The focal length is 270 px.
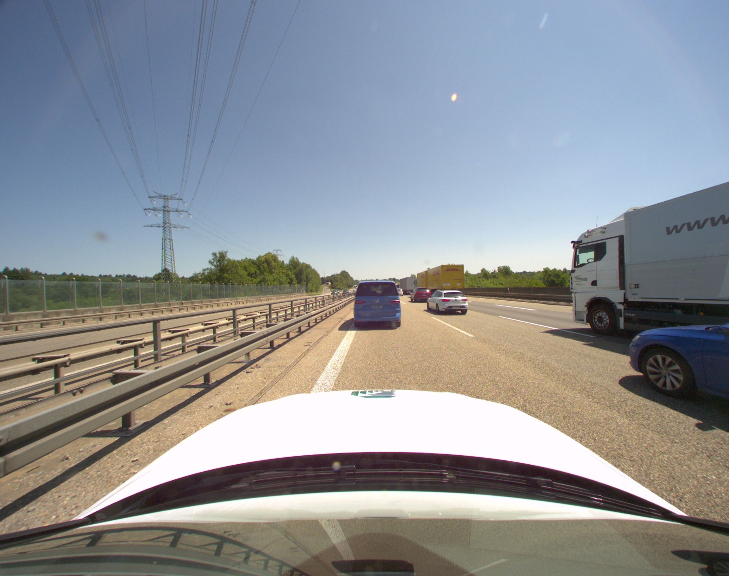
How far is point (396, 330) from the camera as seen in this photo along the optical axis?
32.9 feet

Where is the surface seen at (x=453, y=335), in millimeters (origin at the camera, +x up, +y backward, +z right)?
(-1537, -8605, 2654)

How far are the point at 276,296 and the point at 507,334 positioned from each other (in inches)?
2563

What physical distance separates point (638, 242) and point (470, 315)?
8310 millimetres

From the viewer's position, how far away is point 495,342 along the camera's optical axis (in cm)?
757

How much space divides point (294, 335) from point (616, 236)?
10.2 metres

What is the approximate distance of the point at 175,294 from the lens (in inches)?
1323

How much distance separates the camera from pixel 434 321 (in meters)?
12.6

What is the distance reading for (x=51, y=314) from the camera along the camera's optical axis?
20286 millimetres

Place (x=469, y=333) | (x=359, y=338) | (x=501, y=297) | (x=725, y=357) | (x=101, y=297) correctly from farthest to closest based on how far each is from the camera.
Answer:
(x=501, y=297) → (x=101, y=297) → (x=469, y=333) → (x=359, y=338) → (x=725, y=357)

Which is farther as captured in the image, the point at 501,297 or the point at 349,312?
the point at 501,297

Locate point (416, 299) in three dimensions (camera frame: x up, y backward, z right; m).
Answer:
(-1.43, -29.07, 5.03)

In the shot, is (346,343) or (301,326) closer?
(346,343)

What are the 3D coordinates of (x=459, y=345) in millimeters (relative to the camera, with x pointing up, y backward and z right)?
(-1530, -7123, 2345)

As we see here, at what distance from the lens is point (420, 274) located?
4320cm

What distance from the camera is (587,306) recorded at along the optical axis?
9.43 m

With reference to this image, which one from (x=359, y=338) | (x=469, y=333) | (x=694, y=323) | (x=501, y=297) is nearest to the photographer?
(x=694, y=323)

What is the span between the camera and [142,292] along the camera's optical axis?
93.2 ft

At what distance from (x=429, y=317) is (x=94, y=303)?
1142 inches

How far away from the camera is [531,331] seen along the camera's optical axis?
30.7ft

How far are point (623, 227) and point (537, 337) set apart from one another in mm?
3991

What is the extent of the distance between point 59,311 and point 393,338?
27.5 metres

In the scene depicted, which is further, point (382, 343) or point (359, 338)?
point (359, 338)
